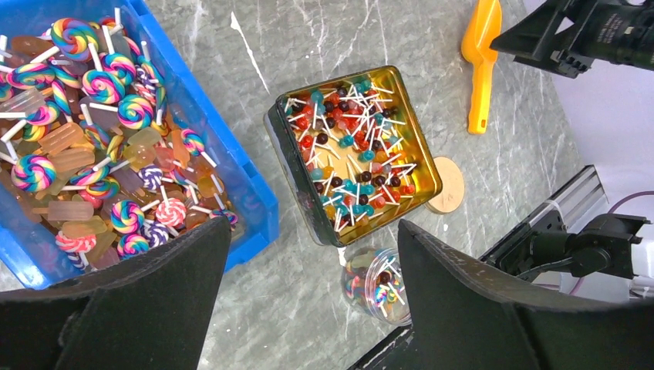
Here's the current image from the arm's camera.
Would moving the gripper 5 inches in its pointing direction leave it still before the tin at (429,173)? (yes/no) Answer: Yes
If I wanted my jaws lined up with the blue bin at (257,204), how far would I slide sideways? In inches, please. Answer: Left: 1.9 inches
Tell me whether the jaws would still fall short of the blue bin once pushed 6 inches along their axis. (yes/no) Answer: No
